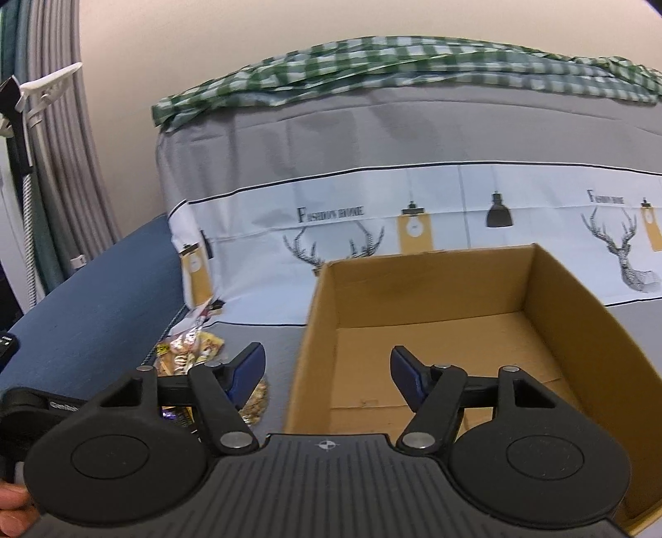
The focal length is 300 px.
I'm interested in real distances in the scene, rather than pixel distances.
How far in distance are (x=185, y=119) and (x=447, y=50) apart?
0.560 metres

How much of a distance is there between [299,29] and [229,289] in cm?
65.9

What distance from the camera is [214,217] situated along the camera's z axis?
0.595m

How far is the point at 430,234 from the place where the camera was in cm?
53.5

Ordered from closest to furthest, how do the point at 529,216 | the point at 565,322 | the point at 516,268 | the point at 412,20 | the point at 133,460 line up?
the point at 133,460 → the point at 565,322 → the point at 516,268 → the point at 529,216 → the point at 412,20

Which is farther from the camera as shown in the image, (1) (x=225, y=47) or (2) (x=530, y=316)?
(1) (x=225, y=47)

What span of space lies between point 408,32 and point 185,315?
0.819m

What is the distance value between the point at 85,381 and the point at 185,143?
0.491 m

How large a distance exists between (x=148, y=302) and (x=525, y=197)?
2.262 ft

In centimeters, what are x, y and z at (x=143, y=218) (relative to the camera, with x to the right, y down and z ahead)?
(-58.5, -18.5, 85.0)

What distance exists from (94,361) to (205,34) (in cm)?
82.1

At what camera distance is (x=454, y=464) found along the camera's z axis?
0.047 meters

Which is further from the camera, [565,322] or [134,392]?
[565,322]

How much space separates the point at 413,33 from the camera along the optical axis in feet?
1.861

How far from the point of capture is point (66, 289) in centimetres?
34.3

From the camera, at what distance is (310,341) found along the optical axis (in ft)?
0.833

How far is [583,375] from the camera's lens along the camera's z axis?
22.4cm

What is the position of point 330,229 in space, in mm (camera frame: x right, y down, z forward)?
(7, -89, 572)

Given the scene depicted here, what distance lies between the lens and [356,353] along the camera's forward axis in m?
0.374

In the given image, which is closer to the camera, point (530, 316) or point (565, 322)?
point (565, 322)

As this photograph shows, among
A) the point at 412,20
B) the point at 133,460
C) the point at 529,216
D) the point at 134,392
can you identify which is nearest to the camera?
the point at 133,460

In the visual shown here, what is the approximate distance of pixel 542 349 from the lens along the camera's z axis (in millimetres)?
304

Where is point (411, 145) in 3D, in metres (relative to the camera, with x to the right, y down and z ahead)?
(0.154, -0.240, 0.517)
